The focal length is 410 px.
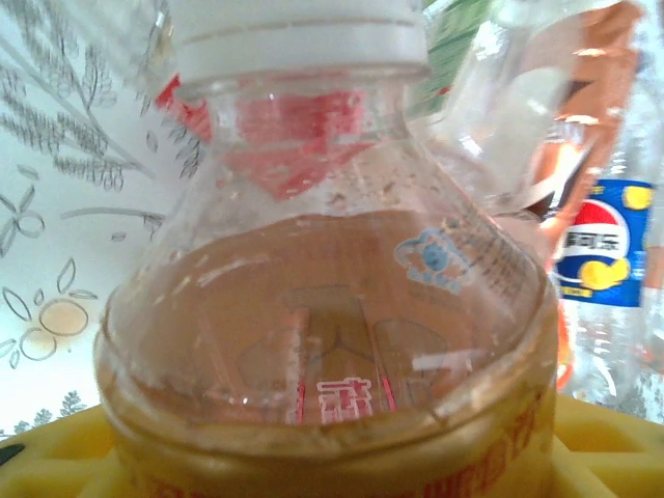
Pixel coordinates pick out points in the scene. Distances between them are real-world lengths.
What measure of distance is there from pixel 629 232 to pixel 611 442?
0.227m

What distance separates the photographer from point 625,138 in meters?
0.363

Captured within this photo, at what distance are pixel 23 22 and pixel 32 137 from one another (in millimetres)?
32

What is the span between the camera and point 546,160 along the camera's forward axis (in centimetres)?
21.5

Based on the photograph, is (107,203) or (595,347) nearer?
(107,203)

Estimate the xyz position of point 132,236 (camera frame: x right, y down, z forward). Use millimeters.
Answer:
(-68, -5, 134)

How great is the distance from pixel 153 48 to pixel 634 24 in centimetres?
22.6

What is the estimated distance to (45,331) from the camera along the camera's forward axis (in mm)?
122

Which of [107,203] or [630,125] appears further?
[630,125]

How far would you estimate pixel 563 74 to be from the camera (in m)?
0.204

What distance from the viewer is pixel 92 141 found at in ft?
0.411

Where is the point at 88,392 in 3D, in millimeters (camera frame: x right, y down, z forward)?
(-80, 46, 130)

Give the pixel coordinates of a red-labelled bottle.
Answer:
(311, 311)

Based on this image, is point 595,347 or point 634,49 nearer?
point 634,49

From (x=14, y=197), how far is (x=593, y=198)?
0.285m

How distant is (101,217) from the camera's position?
128 mm

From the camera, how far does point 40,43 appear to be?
116 mm

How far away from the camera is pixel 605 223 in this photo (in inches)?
9.59
